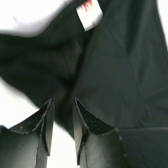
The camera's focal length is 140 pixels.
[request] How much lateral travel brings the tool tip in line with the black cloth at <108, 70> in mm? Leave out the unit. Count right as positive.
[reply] 67
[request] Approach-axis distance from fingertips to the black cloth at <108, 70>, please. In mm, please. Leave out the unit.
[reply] 67
